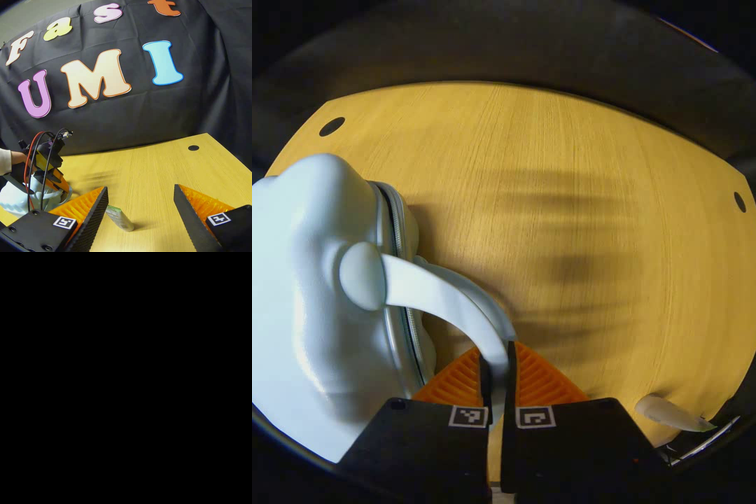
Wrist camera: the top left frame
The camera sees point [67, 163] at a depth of 0.761 m.
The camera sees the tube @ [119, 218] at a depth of 0.221 m.
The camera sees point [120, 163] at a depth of 0.644 m.
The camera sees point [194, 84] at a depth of 0.645 m.
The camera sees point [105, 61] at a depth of 0.659 m.
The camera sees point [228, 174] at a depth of 0.339 m.
